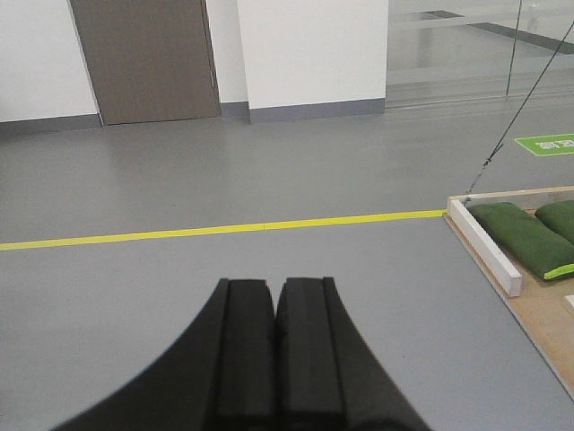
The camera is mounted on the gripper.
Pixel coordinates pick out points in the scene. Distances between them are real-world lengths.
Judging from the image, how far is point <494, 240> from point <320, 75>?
Somewhere around 1.74 meters.
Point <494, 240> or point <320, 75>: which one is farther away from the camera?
Point <320, 75>, by depth.
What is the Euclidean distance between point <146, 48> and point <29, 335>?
Looks like 2.24 meters.
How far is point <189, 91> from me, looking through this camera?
3.22 meters, roughly.
